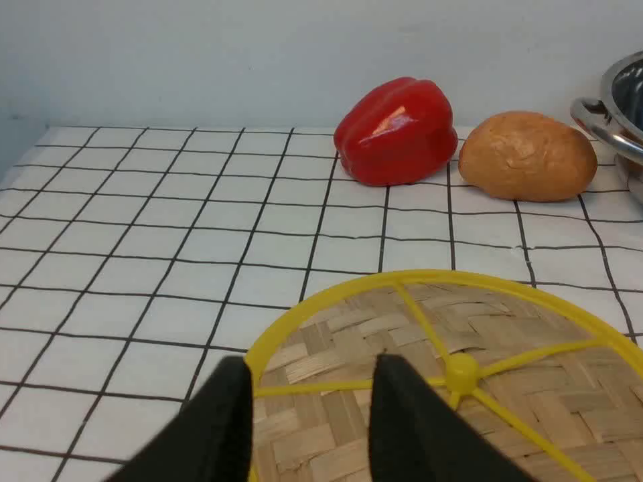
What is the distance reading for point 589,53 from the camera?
48.3 centimetres

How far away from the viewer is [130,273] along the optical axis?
1.214 feet

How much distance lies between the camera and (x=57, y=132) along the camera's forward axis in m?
0.53

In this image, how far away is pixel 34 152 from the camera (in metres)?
0.50

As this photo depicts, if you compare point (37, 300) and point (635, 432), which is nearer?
point (635, 432)

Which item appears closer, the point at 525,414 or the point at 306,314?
the point at 525,414

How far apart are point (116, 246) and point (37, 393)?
0.398 feet

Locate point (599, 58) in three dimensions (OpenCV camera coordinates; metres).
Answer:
(0.216, -0.143, 0.485)

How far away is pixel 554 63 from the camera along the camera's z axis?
0.49 m

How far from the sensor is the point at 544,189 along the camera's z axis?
0.41m

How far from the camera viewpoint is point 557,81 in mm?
498

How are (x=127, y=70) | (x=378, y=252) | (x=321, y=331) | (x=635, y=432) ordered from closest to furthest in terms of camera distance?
(x=635, y=432) → (x=321, y=331) → (x=378, y=252) → (x=127, y=70)

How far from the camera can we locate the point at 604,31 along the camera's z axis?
0.47m

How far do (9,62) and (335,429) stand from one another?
0.43 metres

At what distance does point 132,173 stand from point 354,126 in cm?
17.7

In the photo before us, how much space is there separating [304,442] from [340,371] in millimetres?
44

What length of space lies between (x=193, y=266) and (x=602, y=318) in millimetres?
237

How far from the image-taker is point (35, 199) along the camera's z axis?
442mm

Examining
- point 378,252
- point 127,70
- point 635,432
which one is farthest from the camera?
point 127,70

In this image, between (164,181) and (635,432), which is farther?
(164,181)

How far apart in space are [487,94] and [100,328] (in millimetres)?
355

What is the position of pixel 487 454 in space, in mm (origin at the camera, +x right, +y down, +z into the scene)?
(22, 28, 81)

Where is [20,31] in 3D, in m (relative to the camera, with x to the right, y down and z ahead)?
(-0.246, -0.172, 0.490)
